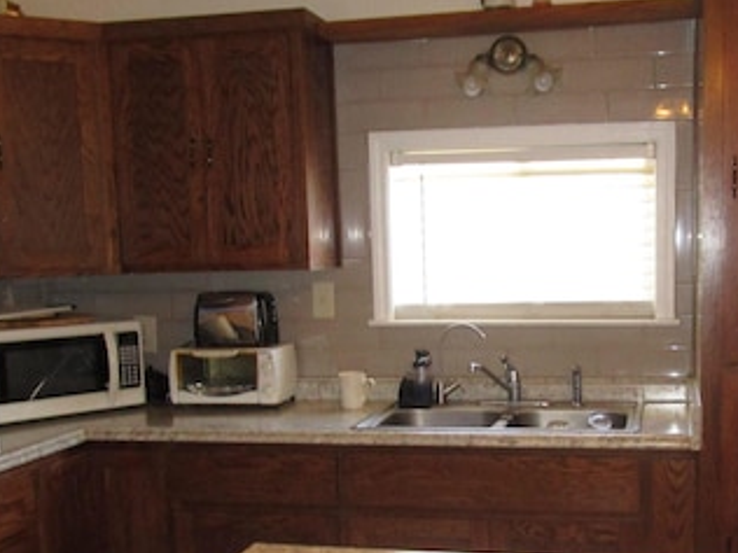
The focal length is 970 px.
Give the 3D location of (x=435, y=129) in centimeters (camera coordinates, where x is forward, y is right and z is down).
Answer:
(343, 24, -50)

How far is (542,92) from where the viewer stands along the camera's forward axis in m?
3.30

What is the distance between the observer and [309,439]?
2.87 meters

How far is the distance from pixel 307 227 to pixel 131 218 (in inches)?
23.6

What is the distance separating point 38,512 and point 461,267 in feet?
5.22

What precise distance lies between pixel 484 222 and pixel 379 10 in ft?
2.66

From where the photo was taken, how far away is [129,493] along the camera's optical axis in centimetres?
303

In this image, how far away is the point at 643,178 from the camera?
3250mm

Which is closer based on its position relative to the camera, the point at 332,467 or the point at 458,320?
the point at 332,467

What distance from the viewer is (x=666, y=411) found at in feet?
9.93

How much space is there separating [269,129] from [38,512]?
1.37 meters

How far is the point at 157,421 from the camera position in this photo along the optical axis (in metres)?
3.11

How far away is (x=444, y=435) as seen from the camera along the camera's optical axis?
274 cm

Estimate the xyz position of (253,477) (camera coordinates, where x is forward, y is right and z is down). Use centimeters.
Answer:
(293, -35, 61)

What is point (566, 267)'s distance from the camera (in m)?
3.35

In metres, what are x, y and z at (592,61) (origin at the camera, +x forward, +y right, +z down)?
(3.26, 0.75, -0.71)

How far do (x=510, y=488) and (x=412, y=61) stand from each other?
155cm

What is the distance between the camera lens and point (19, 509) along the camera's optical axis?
2750mm

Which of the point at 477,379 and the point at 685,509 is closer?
the point at 685,509

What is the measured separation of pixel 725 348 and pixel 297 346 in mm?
1590
